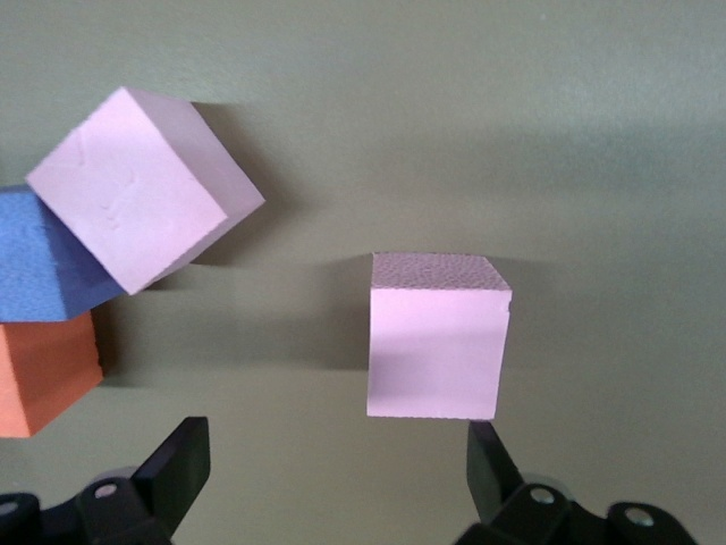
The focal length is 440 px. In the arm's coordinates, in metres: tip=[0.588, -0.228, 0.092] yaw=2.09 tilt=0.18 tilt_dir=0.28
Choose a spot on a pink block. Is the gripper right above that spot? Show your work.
Pink block: at (439, 305)
Spot straight below the gripper: (355, 340)
Gap right in the image ≈ 0.041 m
Gap up in the image ≈ 0.041 m
Image right, in the arm's axes = (cos(yaw), sin(yaw)) = (cos(2.09), sin(2.09)) = (-0.496, 0.868)
Image up, in the arm's axes = (-sin(yaw), cos(yaw)) = (-0.868, -0.496)
Move = gap right × image right + gap up × image up = 0.041 × (-0.496, 0.868) + 0.041 × (-0.868, -0.496) = (-0.056, 0.015) m
Goal = tip + move = (0.588, -0.228) + (-0.056, 0.015) = (0.532, -0.213) m
Length of the move = √((-0.056)² + 0.015²) = 0.058 m
Lined up (within 0.02 m)? 0.058 ≥ 0.02, so no
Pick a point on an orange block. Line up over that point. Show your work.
Orange block: at (49, 358)
Spot straight below the gripper: (355, 340)
Gap right in the image ≈ -0.161 m
Gap up in the image ≈ 0.004 m
Image right, in the arm's axes = (cos(yaw), sin(yaw)) = (cos(2.09), sin(2.09)) = (-0.496, 0.868)
Image up, in the arm's axes = (-sin(yaw), cos(yaw)) = (-0.868, -0.496)
Move = gap right × image right + gap up × image up = -0.161 × (-0.496, 0.868) + 0.004 × (-0.868, -0.496) = (0.076, -0.142) m
Goal = tip + move = (0.588, -0.228) + (0.076, -0.142) = (0.664, -0.370) m
Length of the move = √(0.076² + (-0.142)²) = 0.161 m
Lined up already (within 0.02 m)? 0.161 ≥ 0.02, so no
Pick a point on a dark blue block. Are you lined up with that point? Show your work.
Dark blue block: at (53, 281)
Spot straight below the gripper: (355, 340)
Gap right in the image ≈ -0.129 m
Gap up in the image ≈ 0.054 m
Image right, in the arm's axes = (cos(yaw), sin(yaw)) = (cos(2.09), sin(2.09)) = (-0.496, 0.868)
Image up, in the arm's axes = (-sin(yaw), cos(yaw)) = (-0.868, -0.496)
Move = gap right × image right + gap up × image up = -0.129 × (-0.496, 0.868) + 0.054 × (-0.868, -0.496) = (0.017, -0.139) m
Goal = tip + move = (0.588, -0.228) + (0.017, -0.139) = (0.605, -0.367) m
Length of the move = √(0.017² + (-0.139)²) = 0.140 m
Lined up (within 0.02 m)? 0.140 ≥ 0.02, so no
